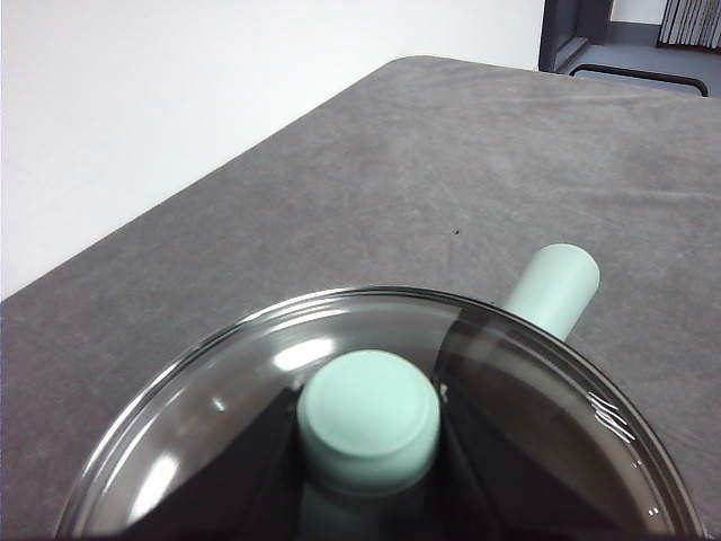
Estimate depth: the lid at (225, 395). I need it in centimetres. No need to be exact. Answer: 17 centimetres
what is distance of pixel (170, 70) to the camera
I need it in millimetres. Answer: 489 millimetres
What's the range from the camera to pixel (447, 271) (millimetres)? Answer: 412 millimetres
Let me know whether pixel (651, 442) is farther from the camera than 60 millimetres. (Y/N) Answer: Y
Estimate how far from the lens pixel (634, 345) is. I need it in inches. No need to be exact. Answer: 13 inches
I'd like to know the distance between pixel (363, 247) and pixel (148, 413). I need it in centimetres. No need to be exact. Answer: 30 centimetres
